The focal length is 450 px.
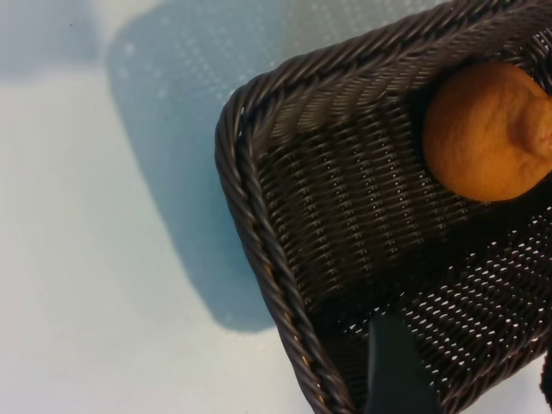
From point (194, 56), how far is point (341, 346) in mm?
223

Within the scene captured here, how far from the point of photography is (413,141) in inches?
13.85

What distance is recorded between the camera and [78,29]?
26.7 cm

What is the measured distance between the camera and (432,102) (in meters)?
0.342

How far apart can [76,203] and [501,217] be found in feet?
1.107

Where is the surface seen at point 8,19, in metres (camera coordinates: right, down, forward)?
(-0.154, -0.099, 0.253)

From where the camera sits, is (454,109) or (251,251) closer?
(251,251)

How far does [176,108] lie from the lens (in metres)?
0.296

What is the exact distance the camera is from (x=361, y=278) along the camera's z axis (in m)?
0.348

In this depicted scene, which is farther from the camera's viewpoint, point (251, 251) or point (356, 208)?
point (356, 208)

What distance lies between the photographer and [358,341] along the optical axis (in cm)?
32.0

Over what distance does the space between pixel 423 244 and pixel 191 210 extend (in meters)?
0.188

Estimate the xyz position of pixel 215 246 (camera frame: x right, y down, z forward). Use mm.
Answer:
(-48, 36, 321)

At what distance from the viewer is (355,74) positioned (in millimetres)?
238

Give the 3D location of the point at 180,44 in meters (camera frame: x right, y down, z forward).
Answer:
(-0.065, -0.098, 0.291)

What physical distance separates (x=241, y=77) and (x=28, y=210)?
0.160 meters

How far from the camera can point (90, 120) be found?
0.908ft

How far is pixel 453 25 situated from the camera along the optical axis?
0.821 feet

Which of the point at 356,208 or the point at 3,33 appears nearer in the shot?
the point at 3,33

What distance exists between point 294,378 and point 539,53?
1.113ft

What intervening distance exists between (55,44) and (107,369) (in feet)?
0.693
